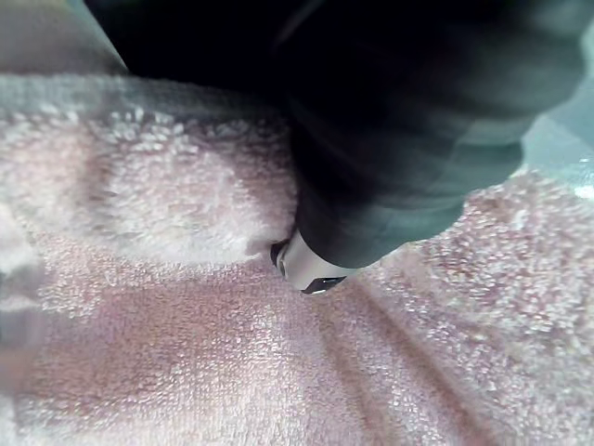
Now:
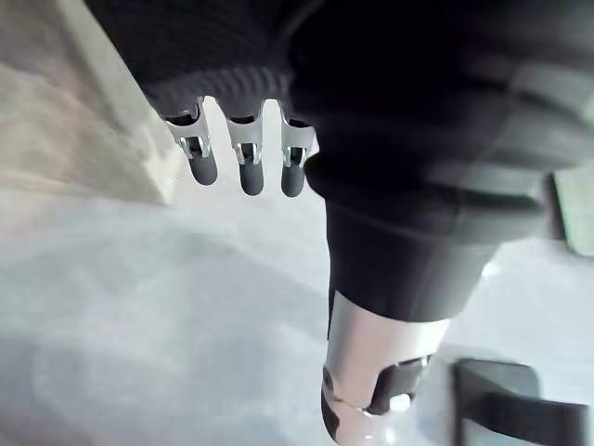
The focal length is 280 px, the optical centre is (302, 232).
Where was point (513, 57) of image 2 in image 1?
on the gripper
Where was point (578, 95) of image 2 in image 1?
moved
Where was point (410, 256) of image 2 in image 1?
on the gripper
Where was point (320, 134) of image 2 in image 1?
on the gripper
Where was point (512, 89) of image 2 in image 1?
on the gripper
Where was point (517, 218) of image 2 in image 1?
moved
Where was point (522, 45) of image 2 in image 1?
on the gripper
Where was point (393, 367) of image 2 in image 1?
on the gripper
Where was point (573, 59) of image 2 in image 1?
on the gripper
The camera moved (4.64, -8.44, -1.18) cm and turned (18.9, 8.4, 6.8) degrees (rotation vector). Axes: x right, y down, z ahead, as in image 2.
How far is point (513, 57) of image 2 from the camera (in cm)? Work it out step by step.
Same point in image 1: it moves with the camera, so can't triangulate
Estimated depth ≈ 4.0 cm
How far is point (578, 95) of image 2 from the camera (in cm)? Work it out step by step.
Same point in image 1: it moved, so can't triangulate
Estimated depth ≈ 4.4 cm
